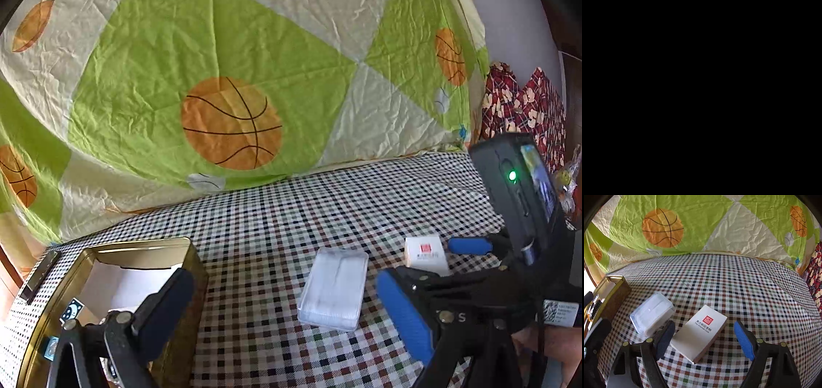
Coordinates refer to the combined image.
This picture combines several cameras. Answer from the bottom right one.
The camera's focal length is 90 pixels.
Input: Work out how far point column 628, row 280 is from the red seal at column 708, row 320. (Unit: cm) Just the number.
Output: 31.3
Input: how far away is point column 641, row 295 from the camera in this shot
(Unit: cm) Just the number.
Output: 18.7
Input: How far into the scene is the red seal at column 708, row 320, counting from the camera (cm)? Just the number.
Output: 11.6
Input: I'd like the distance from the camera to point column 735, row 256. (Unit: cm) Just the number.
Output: 29.0
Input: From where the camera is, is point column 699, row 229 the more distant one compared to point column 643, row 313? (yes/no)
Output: Yes.
